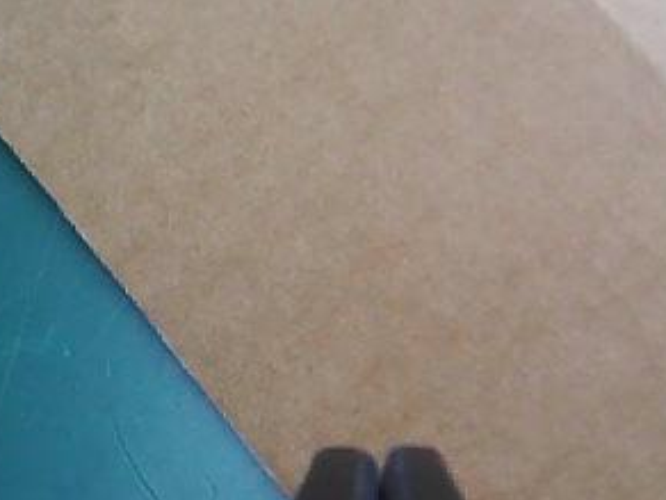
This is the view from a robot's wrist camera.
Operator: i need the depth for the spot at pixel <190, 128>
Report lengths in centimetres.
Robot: Depth: 22.1 centimetres.
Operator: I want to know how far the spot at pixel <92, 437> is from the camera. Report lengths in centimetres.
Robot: Its depth is about 21.0 centimetres.
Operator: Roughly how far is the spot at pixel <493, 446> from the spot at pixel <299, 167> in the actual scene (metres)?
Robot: I get 0.064 metres.
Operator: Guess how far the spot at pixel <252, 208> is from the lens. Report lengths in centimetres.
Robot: About 21.7 centimetres.
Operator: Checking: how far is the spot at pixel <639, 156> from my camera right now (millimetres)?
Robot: Somewhere near 215 millimetres.
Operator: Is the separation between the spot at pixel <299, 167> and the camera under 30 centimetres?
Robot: yes
